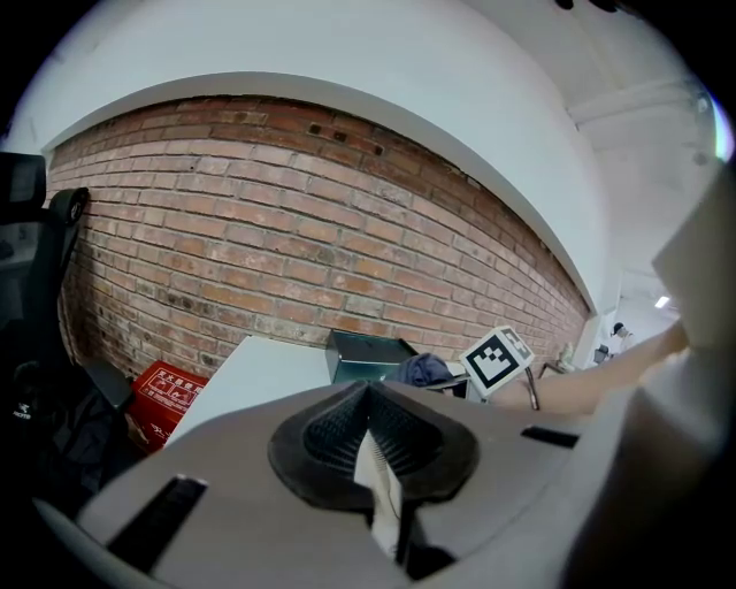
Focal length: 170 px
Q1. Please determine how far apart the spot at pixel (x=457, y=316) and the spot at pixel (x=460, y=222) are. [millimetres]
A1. Just about 346 mm.

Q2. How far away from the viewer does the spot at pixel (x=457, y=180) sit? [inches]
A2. Around 19.8 in.

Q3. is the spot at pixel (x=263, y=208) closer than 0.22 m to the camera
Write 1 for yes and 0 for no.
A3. 0

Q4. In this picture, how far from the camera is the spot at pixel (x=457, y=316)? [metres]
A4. Depth: 0.614 m.

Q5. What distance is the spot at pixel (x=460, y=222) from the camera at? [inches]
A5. I'd estimate 21.2 in.

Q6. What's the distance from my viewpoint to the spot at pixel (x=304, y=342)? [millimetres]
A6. Looks like 493 mm.

